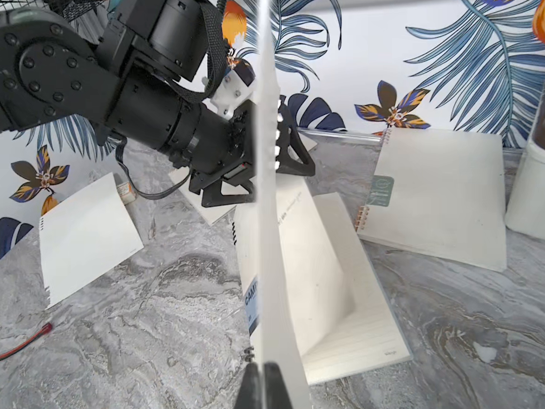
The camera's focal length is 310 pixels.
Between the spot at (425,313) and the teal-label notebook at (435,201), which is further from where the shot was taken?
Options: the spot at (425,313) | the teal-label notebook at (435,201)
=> the teal-label notebook at (435,201)
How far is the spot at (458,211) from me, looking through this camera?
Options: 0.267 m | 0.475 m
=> 0.475 m
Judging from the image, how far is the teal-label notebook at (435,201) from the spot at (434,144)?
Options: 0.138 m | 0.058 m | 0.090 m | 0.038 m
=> 0.138 m
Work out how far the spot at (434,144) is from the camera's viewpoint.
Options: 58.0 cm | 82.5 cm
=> 58.0 cm
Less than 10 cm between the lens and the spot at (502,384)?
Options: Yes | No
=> No
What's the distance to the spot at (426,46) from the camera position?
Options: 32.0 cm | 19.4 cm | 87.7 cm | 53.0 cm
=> 53.0 cm
